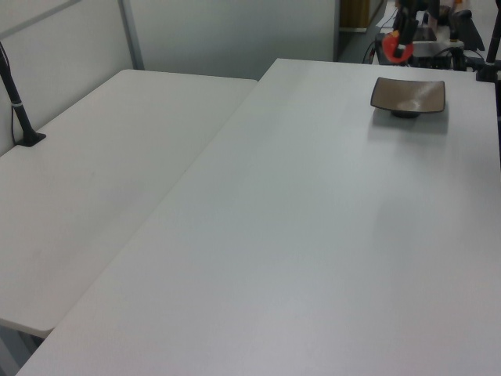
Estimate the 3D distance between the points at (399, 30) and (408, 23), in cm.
4.4
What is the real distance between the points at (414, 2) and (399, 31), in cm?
7.4
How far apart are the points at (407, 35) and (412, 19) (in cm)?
5.0
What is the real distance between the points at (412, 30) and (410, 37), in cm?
1.8
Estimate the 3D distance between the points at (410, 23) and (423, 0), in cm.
6.3
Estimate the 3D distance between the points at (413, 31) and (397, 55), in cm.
7.4
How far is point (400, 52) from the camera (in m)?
1.221
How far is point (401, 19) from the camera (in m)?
1.200
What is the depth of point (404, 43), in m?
1.194
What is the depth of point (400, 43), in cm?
120.6
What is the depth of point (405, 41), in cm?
118.8
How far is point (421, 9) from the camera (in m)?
1.172
